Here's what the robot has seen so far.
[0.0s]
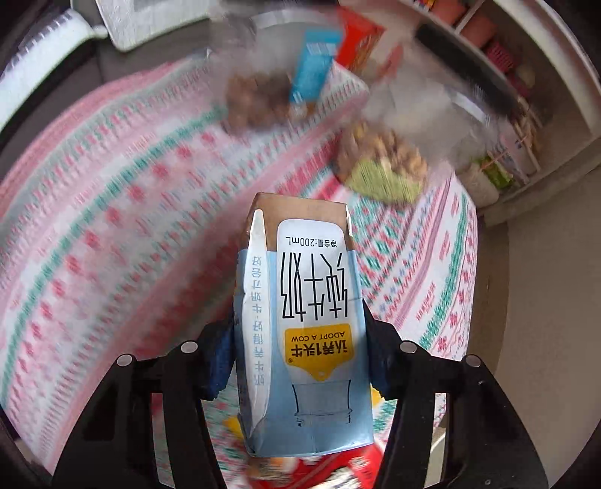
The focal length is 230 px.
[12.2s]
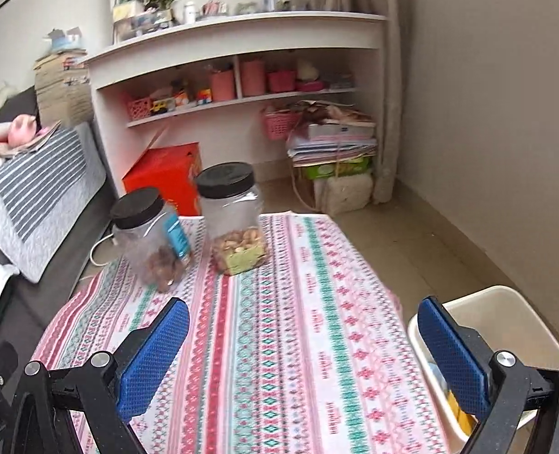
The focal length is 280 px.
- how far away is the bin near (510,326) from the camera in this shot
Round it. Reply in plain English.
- 13 inches or so.
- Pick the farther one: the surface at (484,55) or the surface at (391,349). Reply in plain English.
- The surface at (484,55) is further.
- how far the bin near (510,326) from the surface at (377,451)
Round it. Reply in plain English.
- approx 12 inches
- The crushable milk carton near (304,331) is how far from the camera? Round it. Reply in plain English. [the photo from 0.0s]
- Its depth is about 4 inches.
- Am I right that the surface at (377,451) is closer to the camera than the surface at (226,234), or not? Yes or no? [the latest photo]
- Yes.
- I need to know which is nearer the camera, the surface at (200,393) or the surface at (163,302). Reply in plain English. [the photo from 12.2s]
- The surface at (200,393) is in front.
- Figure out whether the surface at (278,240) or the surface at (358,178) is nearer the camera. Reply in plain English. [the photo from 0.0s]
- The surface at (278,240) is the nearer one.
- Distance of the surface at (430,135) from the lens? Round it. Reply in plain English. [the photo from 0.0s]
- Estimated at 6 inches.
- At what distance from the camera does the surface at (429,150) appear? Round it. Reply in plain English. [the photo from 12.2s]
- Around 33 inches.
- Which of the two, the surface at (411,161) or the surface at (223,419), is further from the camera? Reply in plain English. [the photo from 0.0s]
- It would be the surface at (411,161).
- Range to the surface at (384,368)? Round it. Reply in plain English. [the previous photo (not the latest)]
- The camera is 3 inches from the surface at (384,368).
